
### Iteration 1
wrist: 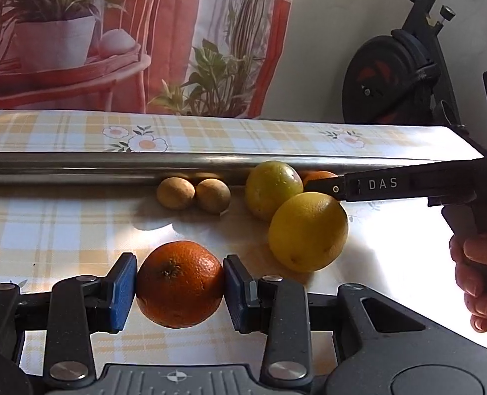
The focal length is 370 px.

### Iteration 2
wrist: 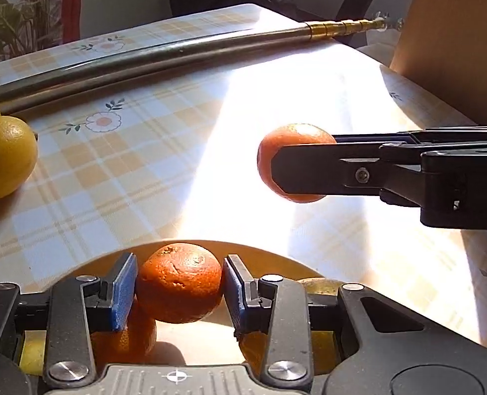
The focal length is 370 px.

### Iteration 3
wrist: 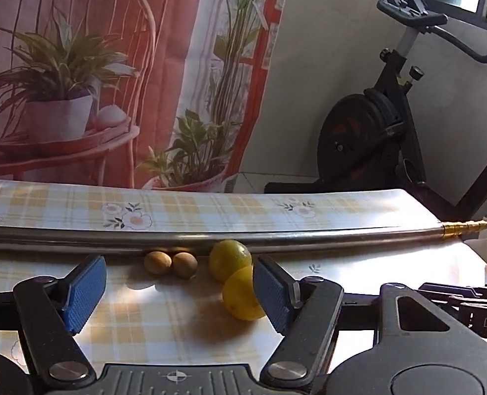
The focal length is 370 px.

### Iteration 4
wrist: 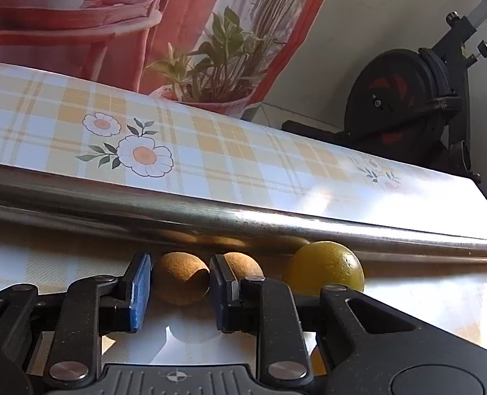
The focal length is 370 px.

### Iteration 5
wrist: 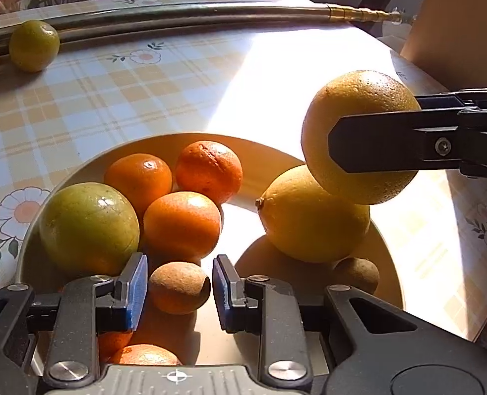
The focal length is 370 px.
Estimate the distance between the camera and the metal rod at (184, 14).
380 mm
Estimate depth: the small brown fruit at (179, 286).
144 mm
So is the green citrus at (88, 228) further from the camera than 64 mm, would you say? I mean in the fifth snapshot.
Yes
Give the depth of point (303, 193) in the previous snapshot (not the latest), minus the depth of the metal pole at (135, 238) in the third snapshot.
-94 mm
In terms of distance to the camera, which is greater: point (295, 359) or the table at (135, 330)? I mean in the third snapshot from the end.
The table at (135, 330)
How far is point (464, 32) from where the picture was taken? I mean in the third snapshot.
1180 mm
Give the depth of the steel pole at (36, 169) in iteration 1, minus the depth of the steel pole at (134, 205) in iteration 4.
82 mm
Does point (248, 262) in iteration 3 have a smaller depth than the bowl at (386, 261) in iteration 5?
No
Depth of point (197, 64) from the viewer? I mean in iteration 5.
347 mm
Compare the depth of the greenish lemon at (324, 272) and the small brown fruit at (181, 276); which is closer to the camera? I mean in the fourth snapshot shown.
The small brown fruit
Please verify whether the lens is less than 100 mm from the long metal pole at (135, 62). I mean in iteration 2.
No
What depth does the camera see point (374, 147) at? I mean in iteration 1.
476 mm
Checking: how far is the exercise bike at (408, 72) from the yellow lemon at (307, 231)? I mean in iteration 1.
1147 mm
